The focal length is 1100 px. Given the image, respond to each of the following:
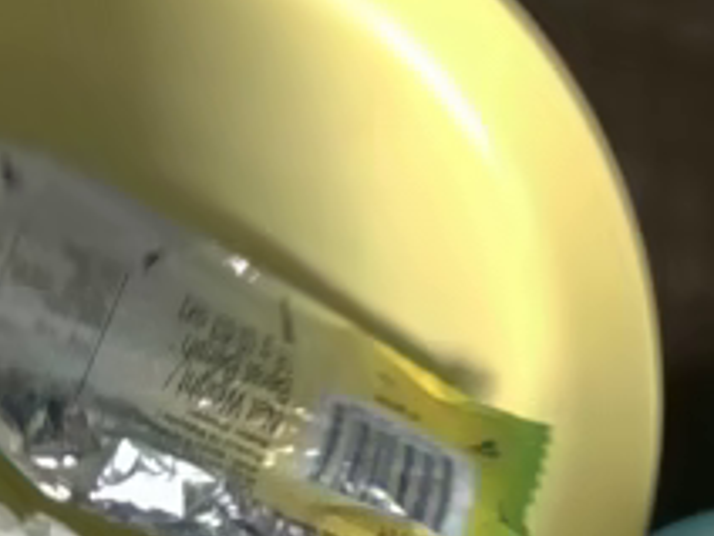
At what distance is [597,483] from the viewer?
0.225 metres

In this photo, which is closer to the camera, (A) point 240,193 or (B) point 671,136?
(A) point 240,193

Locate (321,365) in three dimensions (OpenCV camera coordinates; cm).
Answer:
(-0.6, 1.6, 18.3)

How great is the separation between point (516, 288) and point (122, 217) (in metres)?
0.091

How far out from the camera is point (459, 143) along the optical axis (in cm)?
22.5

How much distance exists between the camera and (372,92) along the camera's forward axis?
21.9cm

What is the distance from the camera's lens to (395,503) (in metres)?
0.179

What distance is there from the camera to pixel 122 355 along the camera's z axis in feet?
0.546

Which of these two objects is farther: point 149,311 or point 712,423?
point 712,423

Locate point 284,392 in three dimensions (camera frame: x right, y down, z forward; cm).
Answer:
(-1.2, 2.0, 17.6)

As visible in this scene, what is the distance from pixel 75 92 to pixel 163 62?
0.059ft

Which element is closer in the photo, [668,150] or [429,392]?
[429,392]

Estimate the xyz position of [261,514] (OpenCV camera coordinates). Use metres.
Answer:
(-0.015, 0.039, 0.172)

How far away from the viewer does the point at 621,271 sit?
0.747 feet

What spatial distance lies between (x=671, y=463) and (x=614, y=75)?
8.9 centimetres

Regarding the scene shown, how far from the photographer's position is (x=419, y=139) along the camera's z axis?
224mm

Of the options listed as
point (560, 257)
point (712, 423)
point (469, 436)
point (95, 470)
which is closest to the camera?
point (95, 470)

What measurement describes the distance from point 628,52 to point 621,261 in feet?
0.207

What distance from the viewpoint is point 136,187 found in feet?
0.645

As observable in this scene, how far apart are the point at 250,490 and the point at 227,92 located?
0.077 meters

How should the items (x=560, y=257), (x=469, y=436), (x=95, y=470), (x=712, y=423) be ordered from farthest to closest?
(x=712, y=423) → (x=560, y=257) → (x=469, y=436) → (x=95, y=470)

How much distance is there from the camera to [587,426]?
227 millimetres
